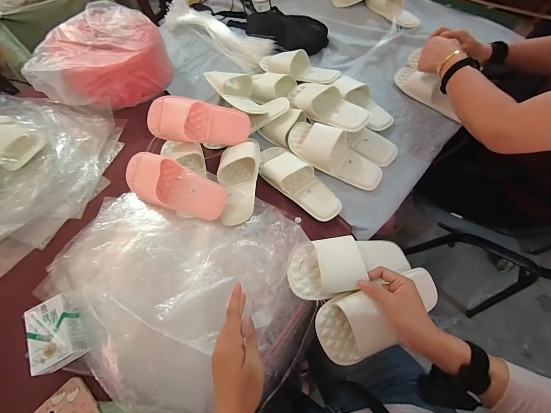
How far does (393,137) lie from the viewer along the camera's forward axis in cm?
63.0

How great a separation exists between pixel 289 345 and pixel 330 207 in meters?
0.279

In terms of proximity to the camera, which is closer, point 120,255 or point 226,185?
point 120,255

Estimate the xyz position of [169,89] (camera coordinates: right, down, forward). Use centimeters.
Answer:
(-30.2, -33.5, 74.2)

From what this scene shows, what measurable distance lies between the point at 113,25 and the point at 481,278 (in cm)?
152.5

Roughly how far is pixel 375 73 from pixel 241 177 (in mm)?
494

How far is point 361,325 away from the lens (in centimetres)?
37.1

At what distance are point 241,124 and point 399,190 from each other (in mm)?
389

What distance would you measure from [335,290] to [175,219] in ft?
1.137

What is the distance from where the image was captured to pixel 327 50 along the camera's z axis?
30.63 inches

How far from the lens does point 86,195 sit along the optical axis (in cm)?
59.9

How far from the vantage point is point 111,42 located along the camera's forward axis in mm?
653

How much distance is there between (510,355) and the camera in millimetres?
933

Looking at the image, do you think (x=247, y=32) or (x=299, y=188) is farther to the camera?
(x=247, y=32)

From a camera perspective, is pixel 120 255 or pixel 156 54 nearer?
pixel 120 255

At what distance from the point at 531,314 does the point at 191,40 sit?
1.563 meters

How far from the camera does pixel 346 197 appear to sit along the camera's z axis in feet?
1.901

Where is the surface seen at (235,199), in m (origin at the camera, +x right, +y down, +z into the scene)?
(-0.086, -0.015, 0.555)

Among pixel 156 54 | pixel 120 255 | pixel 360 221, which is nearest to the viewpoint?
pixel 120 255

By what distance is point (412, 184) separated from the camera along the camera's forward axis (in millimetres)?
588

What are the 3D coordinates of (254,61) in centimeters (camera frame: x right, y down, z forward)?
(-6.1, -42.0, 74.6)

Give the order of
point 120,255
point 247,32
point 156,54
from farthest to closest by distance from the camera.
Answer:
point 247,32 > point 156,54 > point 120,255

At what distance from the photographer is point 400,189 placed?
58.3 centimetres
